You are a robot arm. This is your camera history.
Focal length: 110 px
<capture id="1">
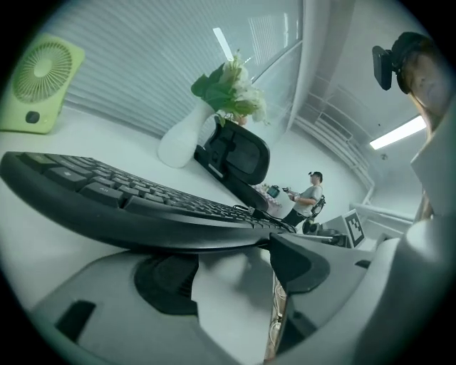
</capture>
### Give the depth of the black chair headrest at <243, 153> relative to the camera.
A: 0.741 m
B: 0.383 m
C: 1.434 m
B

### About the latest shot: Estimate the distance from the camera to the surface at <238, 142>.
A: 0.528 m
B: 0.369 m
B

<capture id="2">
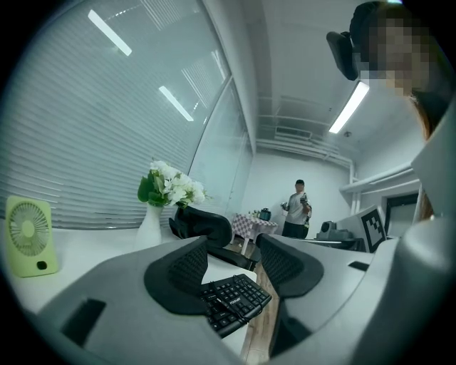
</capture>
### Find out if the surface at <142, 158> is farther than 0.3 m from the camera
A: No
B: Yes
B

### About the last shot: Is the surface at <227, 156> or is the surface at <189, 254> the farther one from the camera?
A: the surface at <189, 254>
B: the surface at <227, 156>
B

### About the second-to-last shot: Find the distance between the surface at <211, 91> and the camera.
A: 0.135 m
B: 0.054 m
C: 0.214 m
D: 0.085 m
C

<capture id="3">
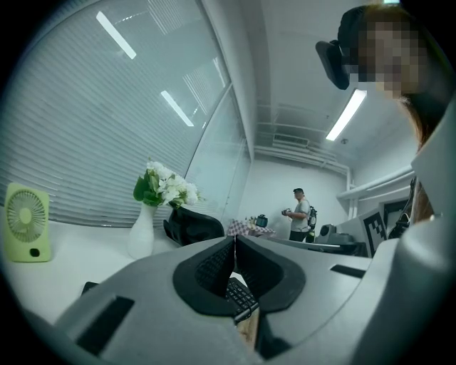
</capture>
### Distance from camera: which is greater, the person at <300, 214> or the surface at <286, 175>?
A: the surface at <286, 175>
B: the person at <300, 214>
A

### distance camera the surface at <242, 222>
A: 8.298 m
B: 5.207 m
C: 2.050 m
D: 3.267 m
C

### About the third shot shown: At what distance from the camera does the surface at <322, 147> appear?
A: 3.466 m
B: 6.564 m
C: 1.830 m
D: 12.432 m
C

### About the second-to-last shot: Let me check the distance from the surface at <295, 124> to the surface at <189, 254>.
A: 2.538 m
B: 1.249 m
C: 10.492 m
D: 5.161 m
A

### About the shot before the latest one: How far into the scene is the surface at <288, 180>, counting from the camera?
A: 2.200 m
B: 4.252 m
A

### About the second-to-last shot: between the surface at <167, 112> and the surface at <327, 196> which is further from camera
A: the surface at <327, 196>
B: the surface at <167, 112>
A

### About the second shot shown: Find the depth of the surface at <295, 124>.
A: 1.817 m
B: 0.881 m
A

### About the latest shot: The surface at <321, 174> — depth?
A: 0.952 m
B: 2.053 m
B

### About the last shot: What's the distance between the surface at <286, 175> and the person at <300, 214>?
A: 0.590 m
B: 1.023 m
B

